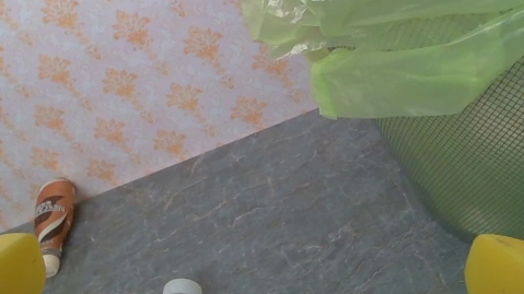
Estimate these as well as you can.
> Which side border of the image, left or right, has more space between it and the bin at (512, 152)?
left
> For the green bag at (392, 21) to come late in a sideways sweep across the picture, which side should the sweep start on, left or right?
left
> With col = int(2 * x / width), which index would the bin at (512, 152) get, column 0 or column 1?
column 1
